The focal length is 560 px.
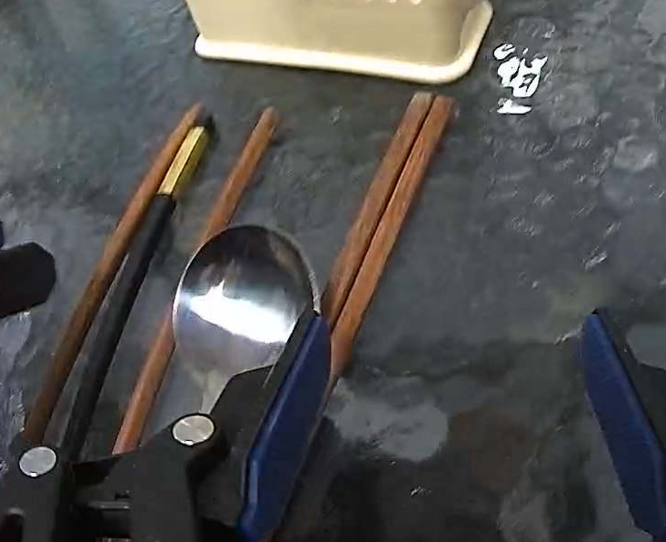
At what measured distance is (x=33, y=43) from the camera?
0.31 meters

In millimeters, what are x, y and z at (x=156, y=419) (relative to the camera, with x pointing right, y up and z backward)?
(-52, -44, -154)

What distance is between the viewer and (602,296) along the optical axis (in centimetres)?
14.7

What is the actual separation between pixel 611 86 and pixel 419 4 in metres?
0.08

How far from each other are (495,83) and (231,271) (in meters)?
0.13

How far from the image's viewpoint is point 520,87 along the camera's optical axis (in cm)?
19.8

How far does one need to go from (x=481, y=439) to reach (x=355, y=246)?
6.8 centimetres

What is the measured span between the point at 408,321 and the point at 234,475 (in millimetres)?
86

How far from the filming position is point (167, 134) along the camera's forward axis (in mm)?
223

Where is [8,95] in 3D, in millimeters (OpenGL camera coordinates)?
(-197, 90, -278)

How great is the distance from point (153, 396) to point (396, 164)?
107mm

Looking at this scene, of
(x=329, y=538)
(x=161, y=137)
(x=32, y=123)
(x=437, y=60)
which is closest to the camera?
(x=329, y=538)

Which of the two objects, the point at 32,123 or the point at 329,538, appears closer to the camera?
the point at 329,538

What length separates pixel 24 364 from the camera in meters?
0.17

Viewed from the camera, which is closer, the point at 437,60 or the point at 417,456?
the point at 417,456

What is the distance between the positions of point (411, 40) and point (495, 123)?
4.6cm

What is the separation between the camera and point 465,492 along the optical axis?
0.420 feet

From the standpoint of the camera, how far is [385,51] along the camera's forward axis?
20.7cm

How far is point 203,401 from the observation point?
0.15 metres

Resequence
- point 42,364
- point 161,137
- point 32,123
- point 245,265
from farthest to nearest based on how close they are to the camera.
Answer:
point 32,123, point 161,137, point 42,364, point 245,265

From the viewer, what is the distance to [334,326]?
6.14 inches

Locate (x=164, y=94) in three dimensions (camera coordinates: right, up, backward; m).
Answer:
(-0.080, 0.077, -0.240)

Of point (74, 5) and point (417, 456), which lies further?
point (74, 5)
